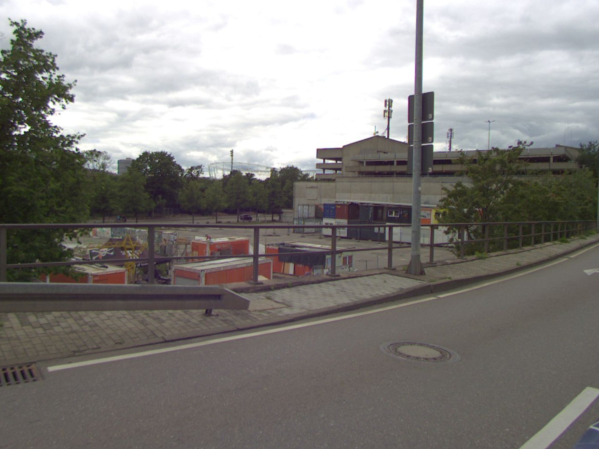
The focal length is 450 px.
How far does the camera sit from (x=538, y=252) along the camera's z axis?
687 inches

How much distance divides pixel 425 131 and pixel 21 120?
14.0 m

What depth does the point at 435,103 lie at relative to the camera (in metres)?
9.90

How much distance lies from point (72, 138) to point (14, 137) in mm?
2085

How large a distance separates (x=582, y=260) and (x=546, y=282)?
6856 mm

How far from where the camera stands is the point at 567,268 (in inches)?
550

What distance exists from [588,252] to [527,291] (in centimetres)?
1254

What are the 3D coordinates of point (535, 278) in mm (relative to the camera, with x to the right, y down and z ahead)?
(5605, 1237, 11740)

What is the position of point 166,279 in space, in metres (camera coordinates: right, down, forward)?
(-9.78, 3.90, 32.37)

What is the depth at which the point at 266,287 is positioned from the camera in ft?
83.6

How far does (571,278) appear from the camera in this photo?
39.7 ft

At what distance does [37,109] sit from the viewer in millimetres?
15526

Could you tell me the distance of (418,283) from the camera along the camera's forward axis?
9.30 meters

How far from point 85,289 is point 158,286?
918 cm

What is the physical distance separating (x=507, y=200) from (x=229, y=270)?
54.4 feet

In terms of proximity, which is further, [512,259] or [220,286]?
[220,286]

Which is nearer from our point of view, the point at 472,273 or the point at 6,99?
the point at 472,273

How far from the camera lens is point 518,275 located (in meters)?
12.3

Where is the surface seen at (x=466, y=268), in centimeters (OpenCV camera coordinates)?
(403, 104, 1176)

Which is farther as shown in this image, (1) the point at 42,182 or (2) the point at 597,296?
(1) the point at 42,182

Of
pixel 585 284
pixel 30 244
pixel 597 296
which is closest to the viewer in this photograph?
pixel 597 296

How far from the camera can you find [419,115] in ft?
32.8

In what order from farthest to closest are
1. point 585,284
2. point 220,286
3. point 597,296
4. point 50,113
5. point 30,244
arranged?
1. point 220,286
2. point 50,113
3. point 30,244
4. point 585,284
5. point 597,296
